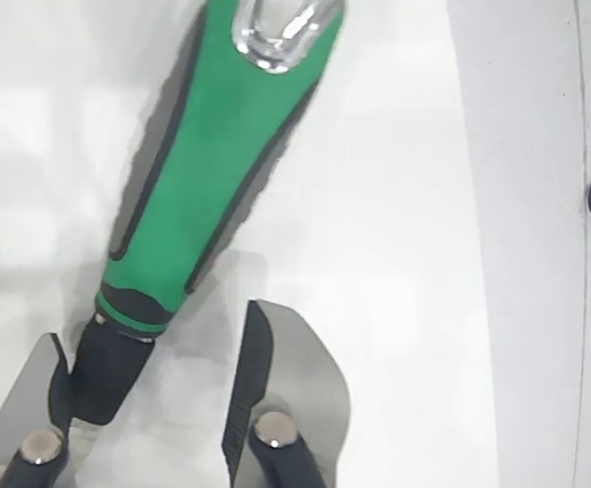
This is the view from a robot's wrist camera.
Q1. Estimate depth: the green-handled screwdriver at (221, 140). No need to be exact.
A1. Roughly 9 cm from the viewpoint.

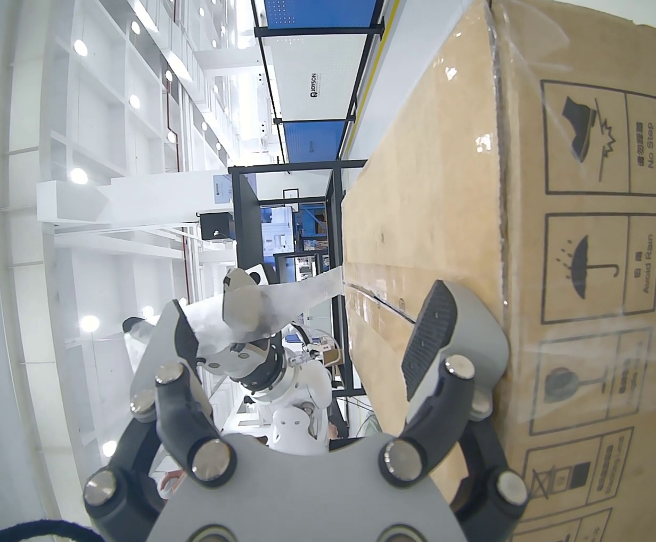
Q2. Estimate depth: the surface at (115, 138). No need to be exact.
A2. Roughly 358 cm from the viewpoint.

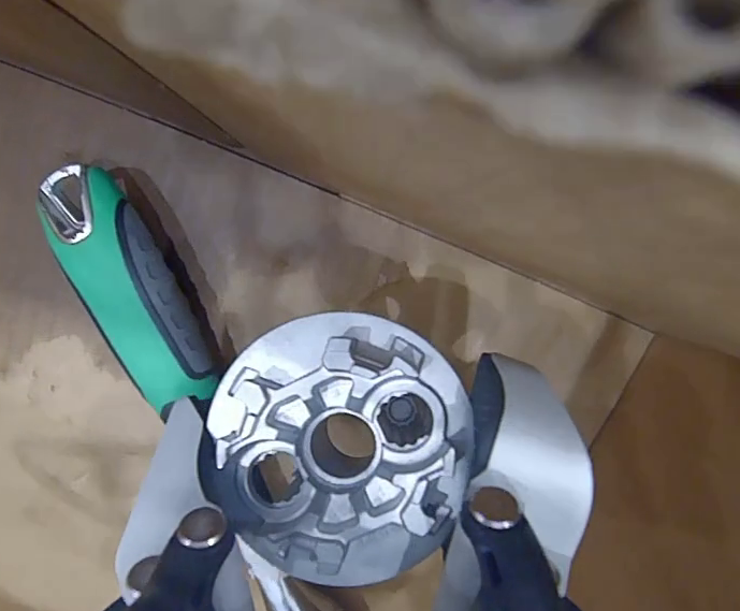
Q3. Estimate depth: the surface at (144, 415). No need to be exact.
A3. Roughly 18 cm from the viewpoint.

